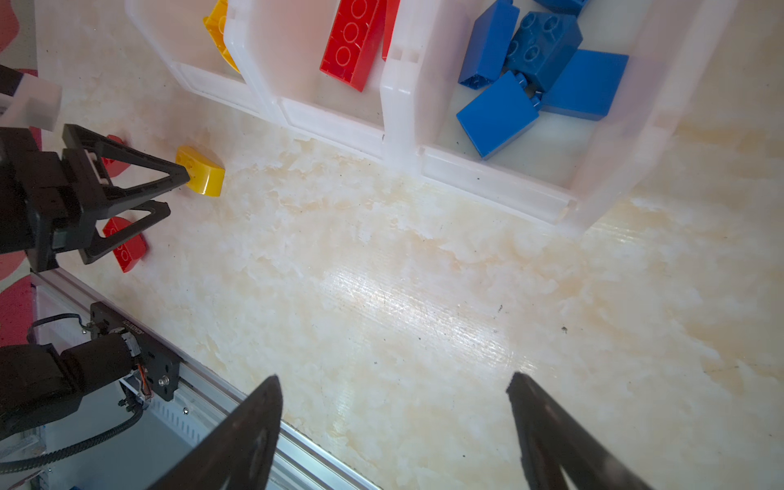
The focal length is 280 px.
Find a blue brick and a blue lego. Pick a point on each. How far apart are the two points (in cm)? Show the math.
Blue brick: at (499, 114), depth ~ 16.9 cm
Blue lego: at (494, 26), depth ~ 16.4 cm
Offset in the image plane ~ 4.8 cm
Depth offset = 16.9 - 16.4 = 0.5 cm
Straight-line distance = sqrt(offset in the image plane**2 + depth offset**2) = sqrt(4.8**2 + 0.5**2) = 4.8 cm
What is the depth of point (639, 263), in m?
0.182
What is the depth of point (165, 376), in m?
0.386
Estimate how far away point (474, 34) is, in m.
0.184
